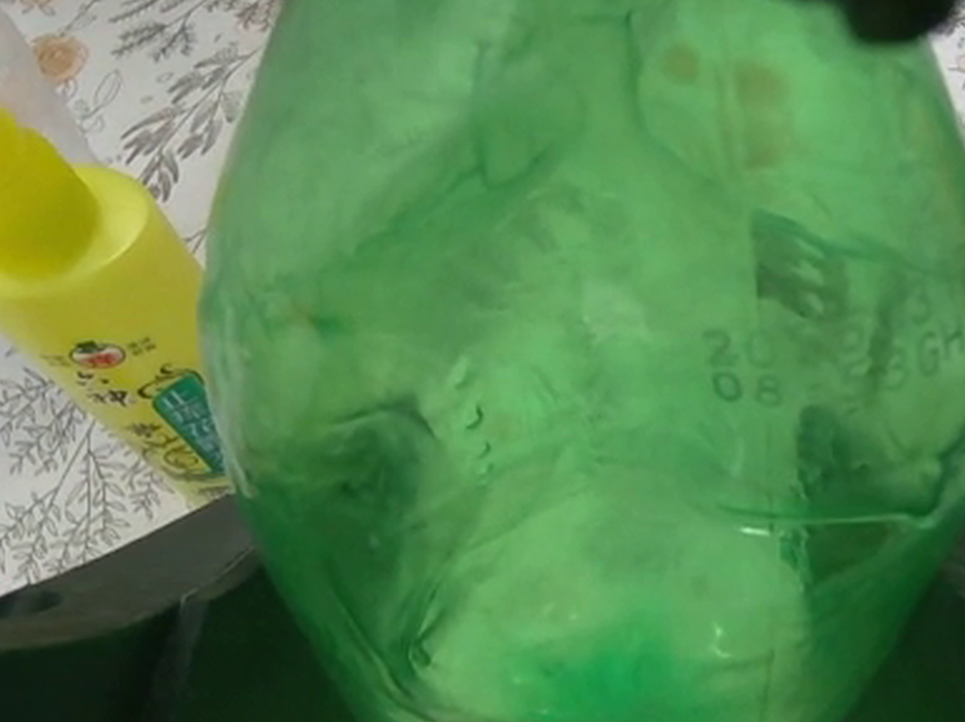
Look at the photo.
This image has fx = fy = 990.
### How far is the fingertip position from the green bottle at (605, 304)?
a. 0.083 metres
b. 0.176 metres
a.

